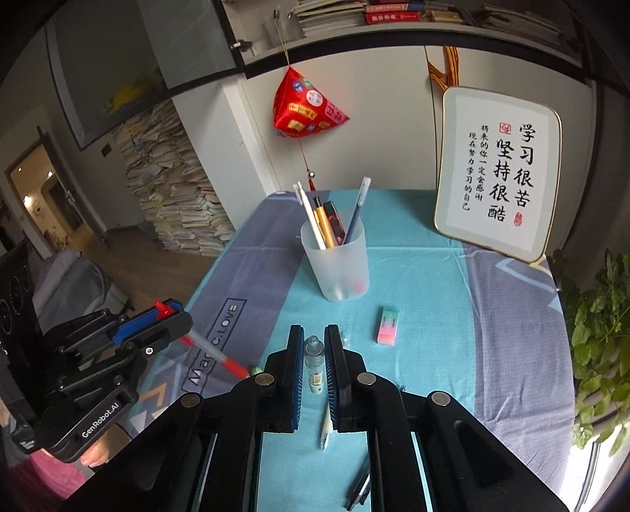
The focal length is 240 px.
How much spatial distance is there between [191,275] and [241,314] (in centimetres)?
115.8

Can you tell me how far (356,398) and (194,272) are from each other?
4.755 feet

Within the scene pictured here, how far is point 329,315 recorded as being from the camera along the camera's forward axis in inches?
11.95

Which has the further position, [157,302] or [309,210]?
[309,210]

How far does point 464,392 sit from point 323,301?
210 millimetres

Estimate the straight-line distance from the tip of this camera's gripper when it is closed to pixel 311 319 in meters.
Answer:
0.179

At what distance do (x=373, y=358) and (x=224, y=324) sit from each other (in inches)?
8.43

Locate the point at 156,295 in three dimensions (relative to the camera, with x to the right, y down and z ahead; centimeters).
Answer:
(-98.1, 16.5, 128.5)

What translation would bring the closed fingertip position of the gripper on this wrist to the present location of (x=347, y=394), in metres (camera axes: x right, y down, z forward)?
(0.010, 0.005, -0.057)

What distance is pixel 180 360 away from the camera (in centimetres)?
30.2

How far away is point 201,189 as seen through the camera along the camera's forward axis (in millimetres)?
1011

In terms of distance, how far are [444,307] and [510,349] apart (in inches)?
4.08

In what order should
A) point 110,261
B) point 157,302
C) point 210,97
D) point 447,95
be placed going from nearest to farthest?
point 157,302, point 447,95, point 210,97, point 110,261

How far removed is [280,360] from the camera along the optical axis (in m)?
0.091

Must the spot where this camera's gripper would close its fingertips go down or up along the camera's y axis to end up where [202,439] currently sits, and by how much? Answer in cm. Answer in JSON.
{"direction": "down", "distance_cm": 1.7}

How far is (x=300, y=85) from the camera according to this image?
0.462m

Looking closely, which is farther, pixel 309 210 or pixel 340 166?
pixel 340 166

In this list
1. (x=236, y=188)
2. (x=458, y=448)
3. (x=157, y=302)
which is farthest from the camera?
(x=236, y=188)

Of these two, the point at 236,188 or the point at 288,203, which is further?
the point at 236,188

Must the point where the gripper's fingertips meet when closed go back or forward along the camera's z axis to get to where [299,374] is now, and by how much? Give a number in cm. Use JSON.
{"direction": "back", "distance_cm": 4.6}

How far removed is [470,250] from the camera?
1.005 ft

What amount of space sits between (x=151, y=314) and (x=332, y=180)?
2.257 ft

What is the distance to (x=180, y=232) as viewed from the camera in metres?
1.354

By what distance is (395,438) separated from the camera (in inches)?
1.89

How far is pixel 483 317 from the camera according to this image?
23.7cm

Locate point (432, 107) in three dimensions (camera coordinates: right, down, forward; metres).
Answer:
(0.296, -0.402, 0.450)

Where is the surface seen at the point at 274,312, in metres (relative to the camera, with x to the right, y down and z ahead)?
(-0.053, 0.060, 0.328)
